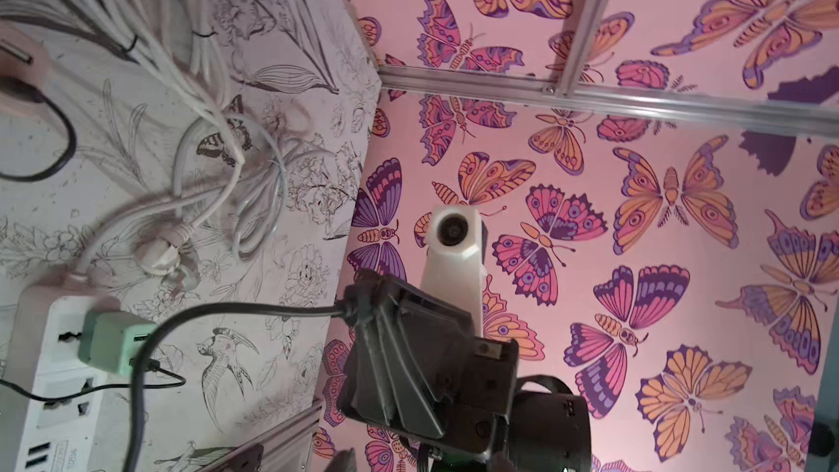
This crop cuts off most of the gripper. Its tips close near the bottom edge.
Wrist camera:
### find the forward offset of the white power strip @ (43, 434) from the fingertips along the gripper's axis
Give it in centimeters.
Around 11.3 cm to go.

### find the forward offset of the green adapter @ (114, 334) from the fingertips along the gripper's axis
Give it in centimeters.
Around 14.8 cm to go.

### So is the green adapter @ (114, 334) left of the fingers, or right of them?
Left!

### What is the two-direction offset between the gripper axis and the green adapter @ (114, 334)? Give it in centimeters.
You'd move 23.8 cm left and 5.9 cm down.

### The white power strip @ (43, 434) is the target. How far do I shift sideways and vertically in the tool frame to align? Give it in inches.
You'd move 11.4 in left and 4.8 in down.

